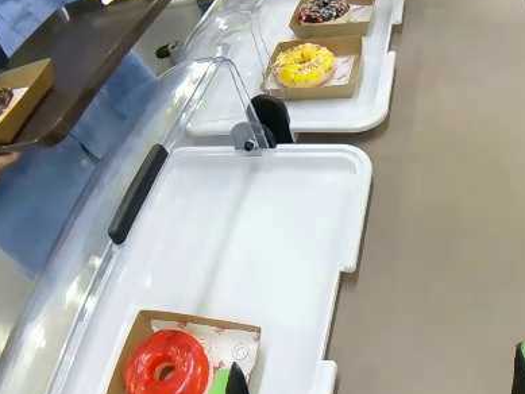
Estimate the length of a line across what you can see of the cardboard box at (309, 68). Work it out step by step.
Actual span ≈ 14.8 cm
Edge pixels: (267, 71), (361, 66)
Span in pixels = sqrt((361 - 267)^2 + (71 - 66)^2) = 94 px
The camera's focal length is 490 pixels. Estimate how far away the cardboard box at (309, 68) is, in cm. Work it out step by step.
Depth = focal length * actual span / span in pixels = 490 * 14.8 / 94 = 77.1 cm
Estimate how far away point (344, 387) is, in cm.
44.0
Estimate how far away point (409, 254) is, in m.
0.532
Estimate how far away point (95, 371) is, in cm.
44.5
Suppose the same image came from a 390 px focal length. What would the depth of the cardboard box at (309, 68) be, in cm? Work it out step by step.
Depth = focal length * actual span / span in pixels = 390 * 14.8 / 94 = 61.4 cm
